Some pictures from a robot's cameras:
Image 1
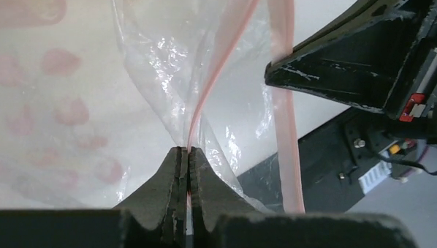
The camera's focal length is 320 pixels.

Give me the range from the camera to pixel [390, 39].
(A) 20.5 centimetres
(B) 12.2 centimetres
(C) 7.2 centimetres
(A) 20.5 centimetres
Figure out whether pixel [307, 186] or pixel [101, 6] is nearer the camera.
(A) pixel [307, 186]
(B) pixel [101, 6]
(B) pixel [101, 6]
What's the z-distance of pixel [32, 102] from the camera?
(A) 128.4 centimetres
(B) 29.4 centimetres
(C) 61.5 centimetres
(B) 29.4 centimetres
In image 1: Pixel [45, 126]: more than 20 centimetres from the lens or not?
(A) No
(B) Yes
(B) Yes
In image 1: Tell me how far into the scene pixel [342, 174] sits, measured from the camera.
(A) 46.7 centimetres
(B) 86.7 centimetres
(A) 46.7 centimetres
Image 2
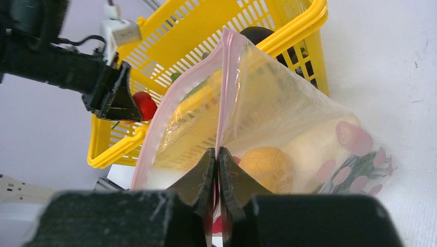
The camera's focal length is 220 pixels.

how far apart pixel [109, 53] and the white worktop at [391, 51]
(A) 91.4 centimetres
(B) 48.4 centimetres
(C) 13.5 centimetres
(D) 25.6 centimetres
(B) 48.4 centimetres
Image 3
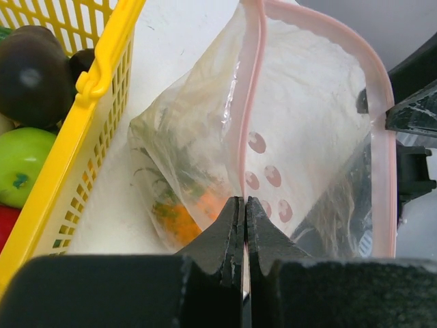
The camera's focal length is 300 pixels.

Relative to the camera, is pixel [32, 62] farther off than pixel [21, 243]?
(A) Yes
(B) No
(A) Yes
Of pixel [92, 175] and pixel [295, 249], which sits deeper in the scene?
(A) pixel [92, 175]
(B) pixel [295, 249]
(A) pixel [92, 175]
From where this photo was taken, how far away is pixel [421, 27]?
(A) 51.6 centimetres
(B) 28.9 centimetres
(A) 51.6 centimetres
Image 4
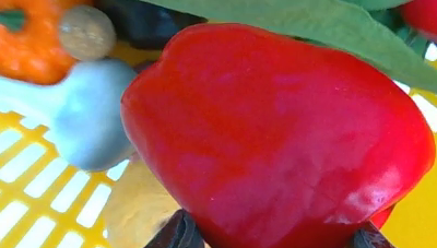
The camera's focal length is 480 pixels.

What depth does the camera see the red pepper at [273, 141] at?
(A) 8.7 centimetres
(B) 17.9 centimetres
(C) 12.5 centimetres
(C) 12.5 centimetres
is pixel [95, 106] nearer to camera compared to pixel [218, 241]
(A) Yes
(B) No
(B) No
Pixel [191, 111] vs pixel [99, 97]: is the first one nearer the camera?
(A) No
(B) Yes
(B) Yes
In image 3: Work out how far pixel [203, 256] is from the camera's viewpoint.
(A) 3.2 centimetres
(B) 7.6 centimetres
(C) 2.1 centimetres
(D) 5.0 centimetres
(B) 7.6 centimetres
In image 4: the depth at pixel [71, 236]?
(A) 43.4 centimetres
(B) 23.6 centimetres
(B) 23.6 centimetres
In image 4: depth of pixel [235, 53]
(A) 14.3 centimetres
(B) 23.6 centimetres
(A) 14.3 centimetres
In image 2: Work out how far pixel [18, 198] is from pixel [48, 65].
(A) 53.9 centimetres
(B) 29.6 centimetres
(B) 29.6 centimetres
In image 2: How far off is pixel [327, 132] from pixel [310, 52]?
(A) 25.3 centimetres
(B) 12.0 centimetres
(B) 12.0 centimetres
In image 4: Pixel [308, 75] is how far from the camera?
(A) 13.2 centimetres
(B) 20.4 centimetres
(A) 13.2 centimetres
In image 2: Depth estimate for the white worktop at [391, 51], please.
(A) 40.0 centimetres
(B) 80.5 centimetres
(A) 40.0 centimetres
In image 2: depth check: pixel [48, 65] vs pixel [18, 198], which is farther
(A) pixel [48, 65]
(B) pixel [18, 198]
(B) pixel [18, 198]
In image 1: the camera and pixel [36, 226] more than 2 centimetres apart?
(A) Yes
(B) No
(A) Yes
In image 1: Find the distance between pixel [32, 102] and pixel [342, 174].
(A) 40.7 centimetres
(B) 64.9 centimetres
(A) 40.7 centimetres
